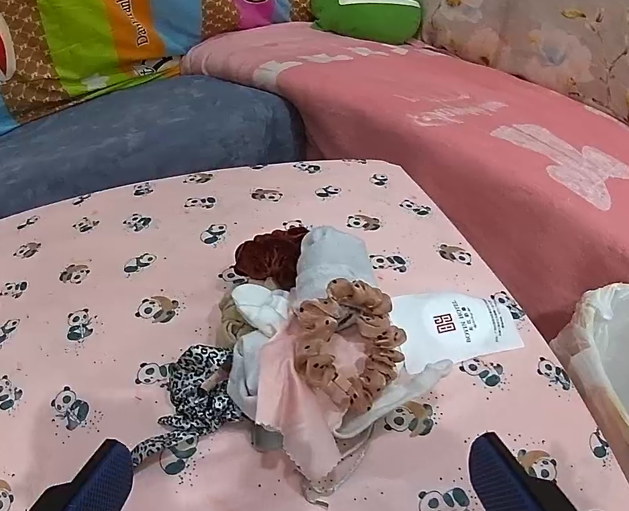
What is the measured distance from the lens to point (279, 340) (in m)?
0.224

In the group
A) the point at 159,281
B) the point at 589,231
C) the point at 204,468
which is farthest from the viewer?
the point at 589,231

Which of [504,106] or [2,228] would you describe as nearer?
[2,228]

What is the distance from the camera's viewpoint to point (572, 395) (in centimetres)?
27.1

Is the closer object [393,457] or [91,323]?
[393,457]

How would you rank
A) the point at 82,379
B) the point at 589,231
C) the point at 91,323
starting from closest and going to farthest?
the point at 82,379 → the point at 91,323 → the point at 589,231

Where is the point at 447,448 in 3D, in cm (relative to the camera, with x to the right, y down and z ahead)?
(8.9, 12.3, 23.8)

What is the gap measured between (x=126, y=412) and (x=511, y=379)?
286mm

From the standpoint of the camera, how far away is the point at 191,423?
0.777ft

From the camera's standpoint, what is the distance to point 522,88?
2.893ft

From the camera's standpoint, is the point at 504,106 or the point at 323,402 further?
the point at 504,106

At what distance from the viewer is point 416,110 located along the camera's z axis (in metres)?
0.613

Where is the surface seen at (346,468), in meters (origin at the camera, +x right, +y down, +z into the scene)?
(0.020, 0.128, 0.227)

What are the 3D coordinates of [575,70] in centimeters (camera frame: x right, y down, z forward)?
(68.2, -52.2, 86.0)

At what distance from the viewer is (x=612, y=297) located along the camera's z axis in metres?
0.353

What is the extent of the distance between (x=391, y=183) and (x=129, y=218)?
31.4cm

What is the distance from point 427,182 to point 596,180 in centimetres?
26.6

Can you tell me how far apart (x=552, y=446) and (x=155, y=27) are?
1078 mm

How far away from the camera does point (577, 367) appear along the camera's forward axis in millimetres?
287

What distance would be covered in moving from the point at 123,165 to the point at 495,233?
564mm

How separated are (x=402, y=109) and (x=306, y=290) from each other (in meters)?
0.472

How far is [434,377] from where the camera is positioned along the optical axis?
235 millimetres

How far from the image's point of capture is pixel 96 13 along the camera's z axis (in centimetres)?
70.5
